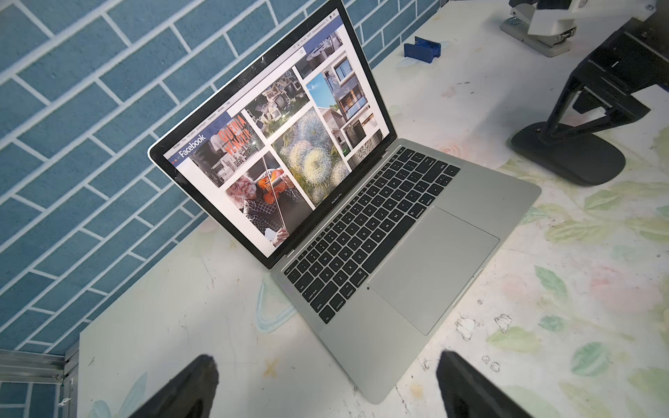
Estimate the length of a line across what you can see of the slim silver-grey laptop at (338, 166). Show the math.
Real size ≈ 34.3 cm
Edges: (248, 66), (459, 299)
Apparent size = √((459 − 248)² + (299 − 66)²) = 314 px
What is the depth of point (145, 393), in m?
0.335
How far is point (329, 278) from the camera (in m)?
0.320
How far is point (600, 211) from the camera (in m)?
0.259
